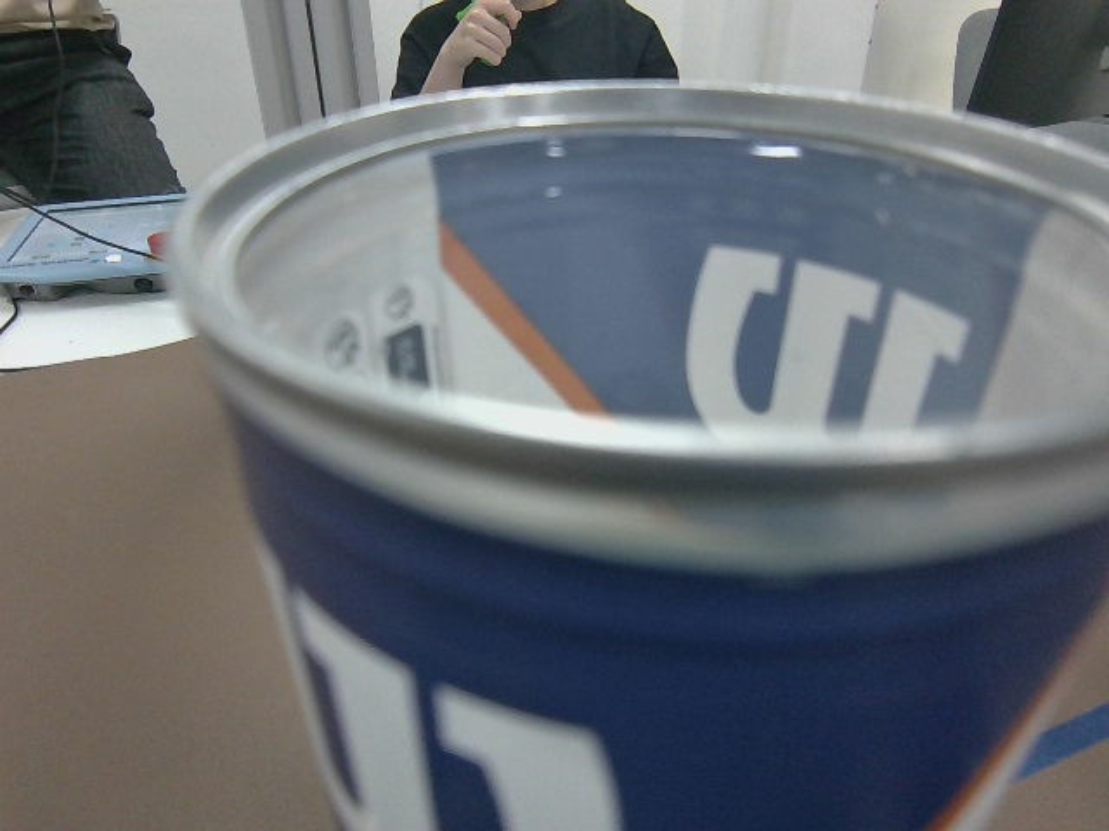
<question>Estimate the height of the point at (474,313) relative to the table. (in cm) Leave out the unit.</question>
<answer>16.4</answer>
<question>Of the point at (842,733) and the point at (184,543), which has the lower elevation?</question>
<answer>point at (184,543)</answer>
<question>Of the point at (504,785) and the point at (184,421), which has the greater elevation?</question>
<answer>point at (504,785)</answer>
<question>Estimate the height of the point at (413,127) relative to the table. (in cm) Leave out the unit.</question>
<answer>19.5</answer>
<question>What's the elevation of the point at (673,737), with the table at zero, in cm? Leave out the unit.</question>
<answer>15.6</answer>
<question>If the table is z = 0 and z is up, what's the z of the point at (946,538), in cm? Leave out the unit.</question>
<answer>17.1</answer>
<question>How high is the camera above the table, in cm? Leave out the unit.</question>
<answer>23.2</answer>
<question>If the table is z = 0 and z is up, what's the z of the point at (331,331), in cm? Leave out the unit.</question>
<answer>17.1</answer>
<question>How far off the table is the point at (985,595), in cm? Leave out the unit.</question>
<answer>16.0</answer>
